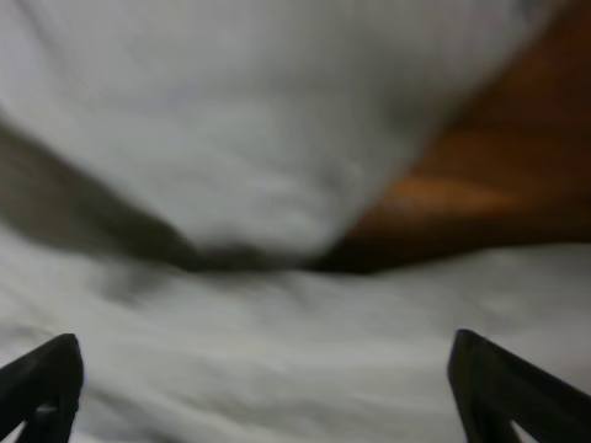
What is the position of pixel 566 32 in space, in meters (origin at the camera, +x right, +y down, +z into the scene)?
(0.128, -0.090, 0.199)

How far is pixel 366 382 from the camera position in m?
0.212

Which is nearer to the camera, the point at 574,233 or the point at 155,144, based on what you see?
the point at 574,233

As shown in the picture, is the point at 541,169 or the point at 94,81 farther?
the point at 94,81

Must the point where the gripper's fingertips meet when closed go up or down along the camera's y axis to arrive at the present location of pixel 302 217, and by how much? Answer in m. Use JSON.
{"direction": "up", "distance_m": 0.037}

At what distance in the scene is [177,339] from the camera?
0.748ft

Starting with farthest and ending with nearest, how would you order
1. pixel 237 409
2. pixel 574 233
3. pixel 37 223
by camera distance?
pixel 37 223
pixel 237 409
pixel 574 233

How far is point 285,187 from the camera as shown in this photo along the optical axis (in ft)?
0.718

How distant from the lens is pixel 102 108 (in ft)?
0.774

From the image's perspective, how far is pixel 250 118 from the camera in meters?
0.222

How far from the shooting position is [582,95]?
0.197 metres

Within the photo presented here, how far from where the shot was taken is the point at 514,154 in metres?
0.202

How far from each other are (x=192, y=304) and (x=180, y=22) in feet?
0.542

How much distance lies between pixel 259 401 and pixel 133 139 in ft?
0.553

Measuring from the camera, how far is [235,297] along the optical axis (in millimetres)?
223

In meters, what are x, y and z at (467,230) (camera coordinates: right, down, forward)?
(0.084, 0.005, 0.205)

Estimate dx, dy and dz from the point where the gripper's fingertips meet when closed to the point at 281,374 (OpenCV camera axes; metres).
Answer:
(0.000, 0.049, 0.124)

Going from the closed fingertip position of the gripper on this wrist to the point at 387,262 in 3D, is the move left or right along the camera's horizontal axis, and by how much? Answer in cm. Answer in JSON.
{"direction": "right", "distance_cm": 5.5}

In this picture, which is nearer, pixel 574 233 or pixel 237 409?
pixel 574 233

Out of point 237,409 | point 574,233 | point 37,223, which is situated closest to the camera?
point 574,233

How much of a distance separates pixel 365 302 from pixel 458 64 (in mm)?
129

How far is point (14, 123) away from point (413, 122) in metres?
0.248

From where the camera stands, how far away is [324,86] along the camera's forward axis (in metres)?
0.216

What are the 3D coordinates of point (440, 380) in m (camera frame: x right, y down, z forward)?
(0.072, 0.080, 0.206)

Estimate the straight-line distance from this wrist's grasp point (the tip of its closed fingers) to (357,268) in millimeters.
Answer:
125

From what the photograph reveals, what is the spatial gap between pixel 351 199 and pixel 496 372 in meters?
0.139

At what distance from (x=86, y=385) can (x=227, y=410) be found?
9.2 centimetres
